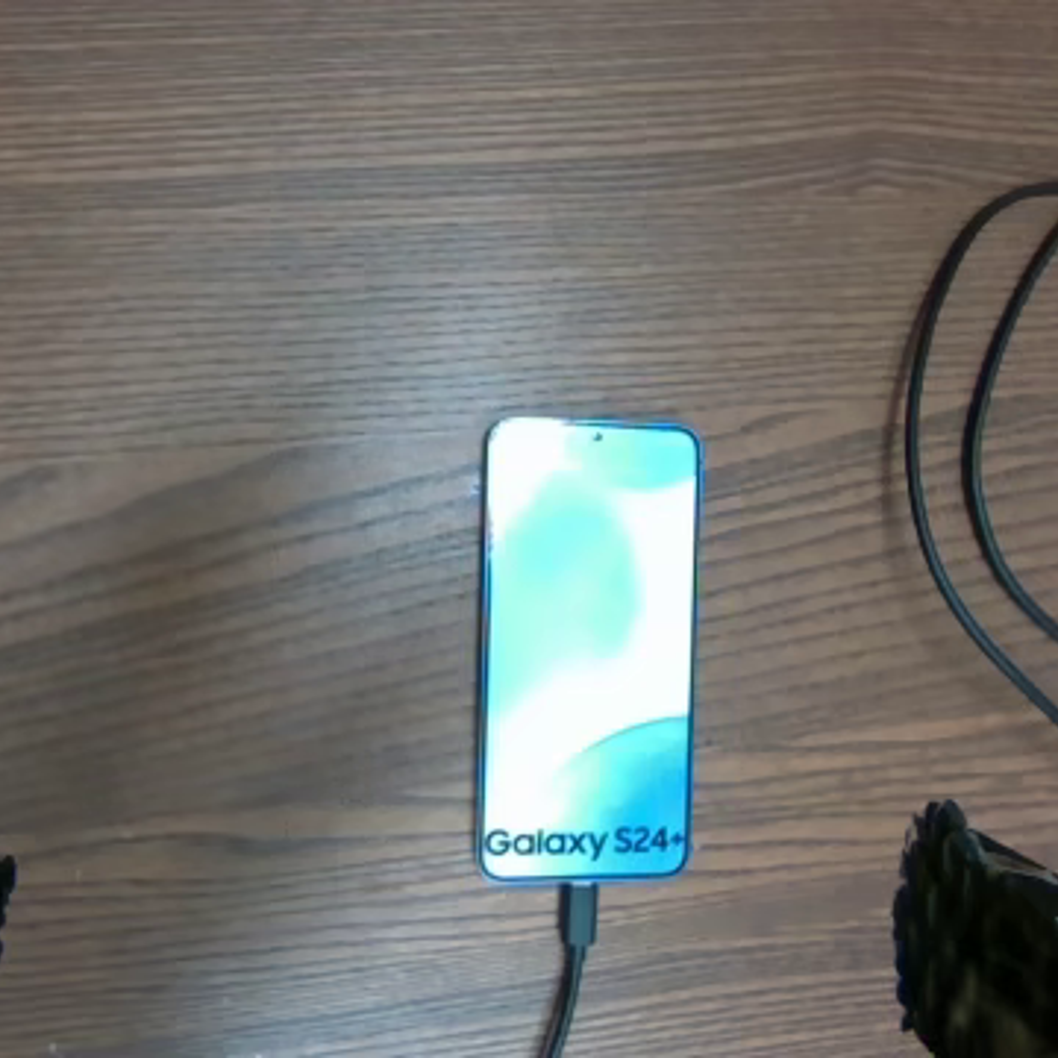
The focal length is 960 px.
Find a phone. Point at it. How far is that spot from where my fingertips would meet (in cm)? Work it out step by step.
Where the fingertips would meet: pixel (451, 868), depth ≈ 9.5 cm
Phone: pixel (592, 483), depth ≈ 32.9 cm
Forward = object depth - fingertip depth = 32.9 - 9.5 = 23.4 cm
Right of the fingertips ≈ 4.6 cm
Down from the fingertips ≈ -5.0 cm
Total distance = √(forward² + right² + down²) = √(23.4² + 4.6² + (-5.0)²) = 24.4 cm
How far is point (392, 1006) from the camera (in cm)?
32.7
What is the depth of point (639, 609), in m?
0.33
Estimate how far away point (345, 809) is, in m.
0.33
